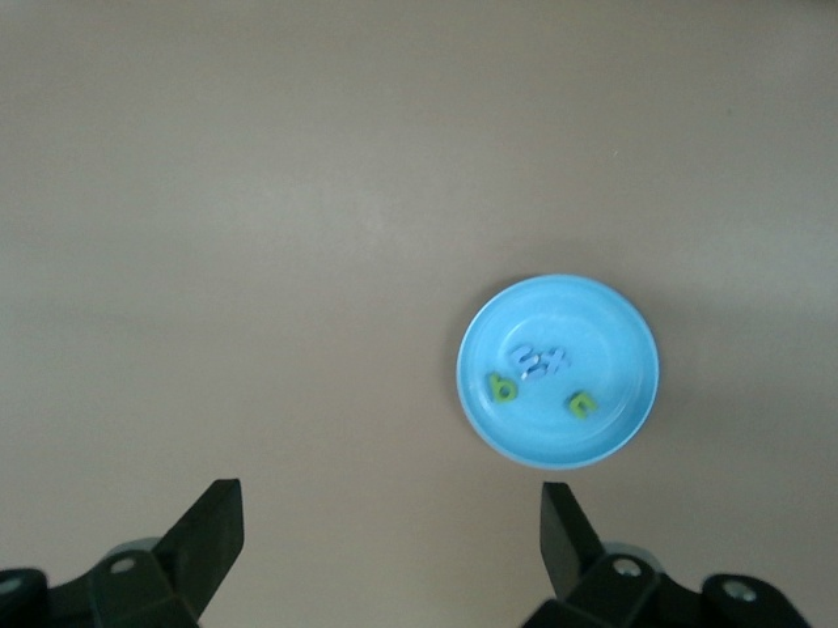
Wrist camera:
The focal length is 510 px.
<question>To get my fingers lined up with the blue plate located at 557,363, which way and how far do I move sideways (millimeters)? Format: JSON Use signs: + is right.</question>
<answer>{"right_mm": 149}</answer>
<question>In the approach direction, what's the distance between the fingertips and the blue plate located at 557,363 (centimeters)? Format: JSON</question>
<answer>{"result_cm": 36.5}</answer>
